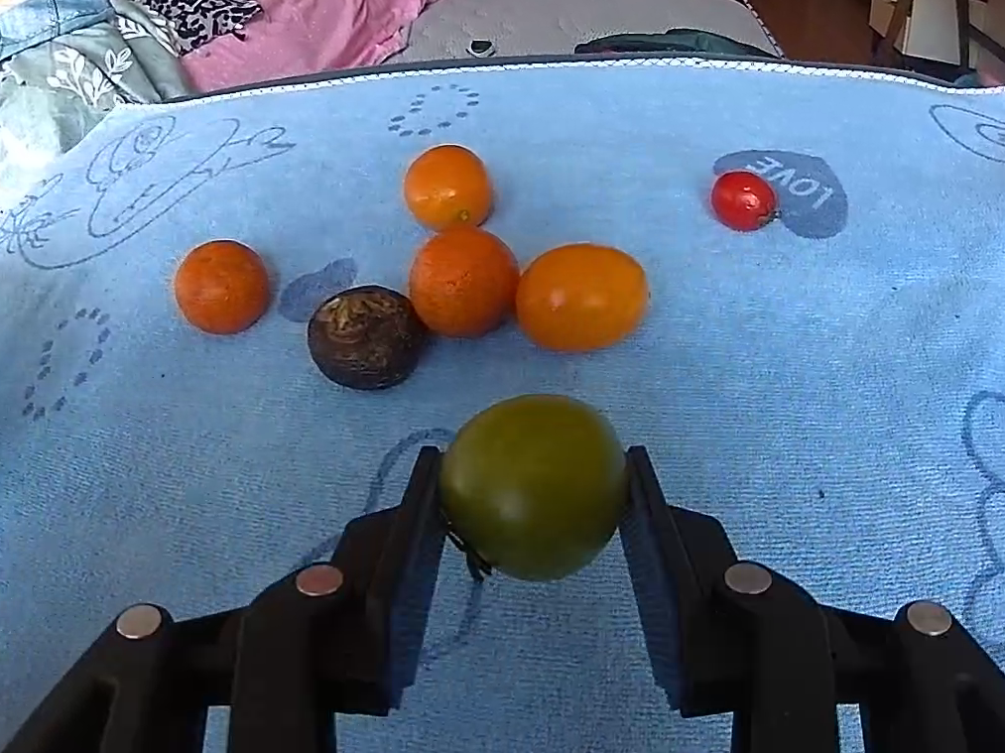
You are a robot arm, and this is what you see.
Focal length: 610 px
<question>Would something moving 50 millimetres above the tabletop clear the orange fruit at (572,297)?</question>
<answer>Yes.</answer>
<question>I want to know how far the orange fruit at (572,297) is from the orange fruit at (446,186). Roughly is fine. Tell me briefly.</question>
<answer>About 84 millimetres.</answer>
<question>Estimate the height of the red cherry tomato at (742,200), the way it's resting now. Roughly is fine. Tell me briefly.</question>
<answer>It stands 23 millimetres high.</answer>
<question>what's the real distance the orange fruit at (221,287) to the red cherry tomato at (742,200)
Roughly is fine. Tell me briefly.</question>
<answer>Best guess: 207 millimetres.</answer>
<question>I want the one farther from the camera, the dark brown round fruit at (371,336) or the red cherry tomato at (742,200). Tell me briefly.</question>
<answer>That would be the red cherry tomato.</answer>
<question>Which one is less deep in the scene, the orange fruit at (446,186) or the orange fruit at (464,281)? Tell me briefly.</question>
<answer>Pretty sure it's the orange fruit at (464,281).</answer>
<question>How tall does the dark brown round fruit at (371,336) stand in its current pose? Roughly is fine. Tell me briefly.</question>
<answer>It stands 22 millimetres high.</answer>
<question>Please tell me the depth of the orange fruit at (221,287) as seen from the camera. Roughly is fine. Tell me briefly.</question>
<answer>That's 212 millimetres.</answer>
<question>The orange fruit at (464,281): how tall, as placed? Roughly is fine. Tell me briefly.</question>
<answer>Its top is 34 millimetres up.</answer>
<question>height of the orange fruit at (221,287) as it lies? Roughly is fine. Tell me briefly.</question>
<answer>Its top is 28 millimetres up.</answer>
